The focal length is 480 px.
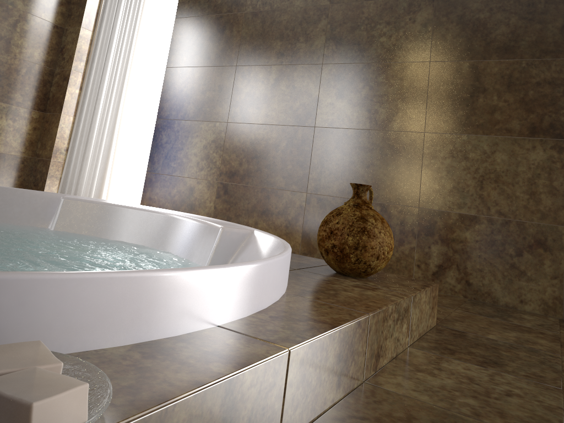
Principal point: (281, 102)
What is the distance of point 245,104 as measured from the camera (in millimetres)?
2851

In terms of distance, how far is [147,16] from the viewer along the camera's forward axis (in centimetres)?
414

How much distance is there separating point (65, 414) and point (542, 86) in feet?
7.22

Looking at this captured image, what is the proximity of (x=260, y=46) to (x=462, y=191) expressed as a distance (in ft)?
4.65

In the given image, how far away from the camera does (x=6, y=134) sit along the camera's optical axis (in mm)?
3518

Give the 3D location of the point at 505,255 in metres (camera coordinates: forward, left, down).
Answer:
(2.01, -0.94, 0.65)

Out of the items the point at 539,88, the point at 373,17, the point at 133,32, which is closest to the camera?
the point at 539,88

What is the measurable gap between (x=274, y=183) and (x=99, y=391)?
223cm

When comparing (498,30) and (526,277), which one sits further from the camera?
(498,30)

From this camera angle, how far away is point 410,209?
7.37 feet

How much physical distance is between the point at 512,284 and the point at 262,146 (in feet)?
4.59

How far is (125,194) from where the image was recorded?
389 cm

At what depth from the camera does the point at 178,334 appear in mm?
647

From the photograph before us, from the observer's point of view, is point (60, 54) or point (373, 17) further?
point (60, 54)

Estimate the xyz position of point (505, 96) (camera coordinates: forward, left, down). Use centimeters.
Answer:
(216, -101, -3)

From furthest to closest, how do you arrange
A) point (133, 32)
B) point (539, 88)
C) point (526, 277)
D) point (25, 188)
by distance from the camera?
1. point (25, 188)
2. point (133, 32)
3. point (539, 88)
4. point (526, 277)

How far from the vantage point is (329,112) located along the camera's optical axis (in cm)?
257

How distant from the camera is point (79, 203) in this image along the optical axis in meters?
1.90

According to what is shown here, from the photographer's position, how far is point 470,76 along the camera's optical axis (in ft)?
7.39

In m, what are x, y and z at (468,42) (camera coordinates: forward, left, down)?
(2.29, -0.90, -0.29)

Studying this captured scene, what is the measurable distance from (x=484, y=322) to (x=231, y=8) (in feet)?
7.35

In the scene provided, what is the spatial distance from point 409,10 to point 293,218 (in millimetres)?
1252
